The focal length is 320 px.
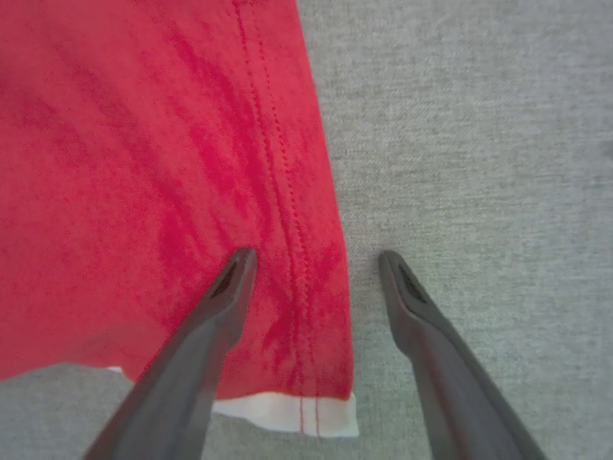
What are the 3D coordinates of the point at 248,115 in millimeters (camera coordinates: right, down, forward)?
(-18, -35, 96)

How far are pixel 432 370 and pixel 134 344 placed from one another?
93mm

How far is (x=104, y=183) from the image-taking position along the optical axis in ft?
0.336

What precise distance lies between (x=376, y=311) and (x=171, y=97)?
94 mm

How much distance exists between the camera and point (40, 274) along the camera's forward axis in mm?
104

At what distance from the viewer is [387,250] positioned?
0.098m

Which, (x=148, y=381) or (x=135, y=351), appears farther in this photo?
(x=135, y=351)

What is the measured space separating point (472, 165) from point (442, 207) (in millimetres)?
15

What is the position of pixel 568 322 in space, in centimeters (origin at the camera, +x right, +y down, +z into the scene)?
(8.0, 2.8, 9.5)

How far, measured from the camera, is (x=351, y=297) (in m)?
0.101

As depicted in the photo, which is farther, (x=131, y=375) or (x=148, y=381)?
(x=131, y=375)

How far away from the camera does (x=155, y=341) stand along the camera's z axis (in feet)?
0.340

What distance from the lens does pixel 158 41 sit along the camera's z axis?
0.319 feet

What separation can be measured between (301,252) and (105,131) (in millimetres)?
75

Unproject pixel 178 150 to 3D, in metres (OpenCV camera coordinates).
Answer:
(-0.040, -0.025, 0.098)

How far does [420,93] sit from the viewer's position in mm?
94

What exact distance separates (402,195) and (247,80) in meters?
0.059

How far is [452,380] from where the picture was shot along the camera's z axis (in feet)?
0.208

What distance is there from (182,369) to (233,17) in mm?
99

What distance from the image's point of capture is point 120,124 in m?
0.100
